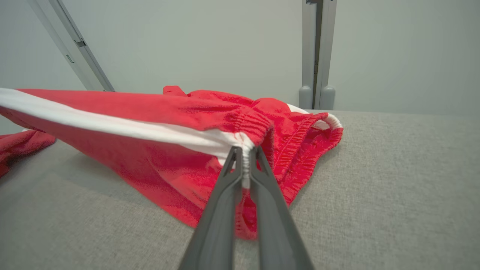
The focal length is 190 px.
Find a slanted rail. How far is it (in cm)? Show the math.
Position in the image: (71, 45)
Opposite edges: (60, 52), (82, 37)
Size in pixels = √((82 - 60)² + (52 - 37)²) = 27 px
True size ≈ 11.0 cm
Depth = focal length · true size / size in pixels = 190 · 11.0 / 27 = 77.4 cm
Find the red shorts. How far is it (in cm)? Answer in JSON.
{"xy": [150, 150], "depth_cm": 15.6}
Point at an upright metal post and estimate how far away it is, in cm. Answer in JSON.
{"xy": [326, 49], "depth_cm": 50.9}
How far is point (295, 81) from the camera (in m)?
0.600
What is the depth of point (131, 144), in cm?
15.8
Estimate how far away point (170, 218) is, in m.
0.167
